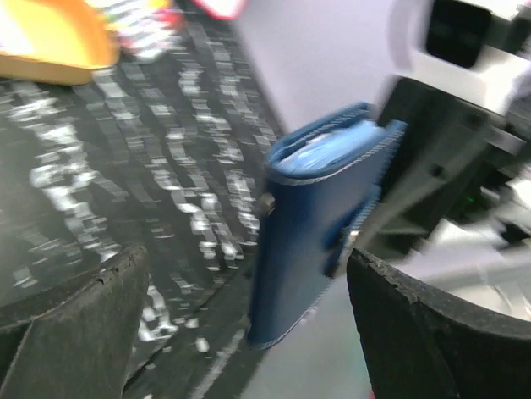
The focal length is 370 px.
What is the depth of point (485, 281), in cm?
74.7
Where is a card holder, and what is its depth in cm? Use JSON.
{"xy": [329, 160], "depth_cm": 12.4}
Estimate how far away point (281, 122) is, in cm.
76.2
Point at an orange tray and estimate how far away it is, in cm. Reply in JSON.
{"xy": [75, 48], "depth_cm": 40.1}
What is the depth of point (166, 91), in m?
0.509
